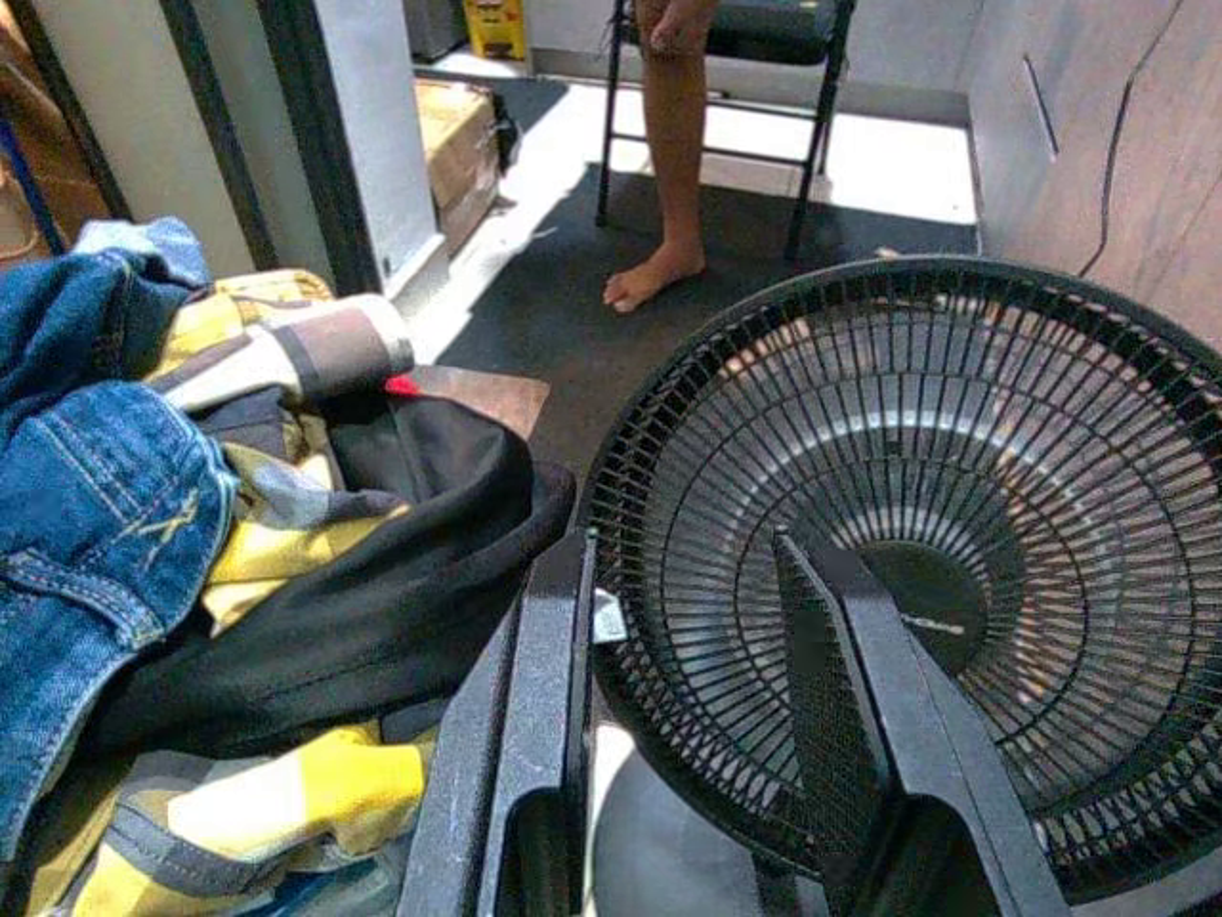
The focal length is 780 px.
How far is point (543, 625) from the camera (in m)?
0.083
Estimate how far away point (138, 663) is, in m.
0.217
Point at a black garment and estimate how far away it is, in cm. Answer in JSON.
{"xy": [379, 631], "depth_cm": 23.2}
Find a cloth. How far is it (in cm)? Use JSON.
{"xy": [205, 831], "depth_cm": 19.2}
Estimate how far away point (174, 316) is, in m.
0.344
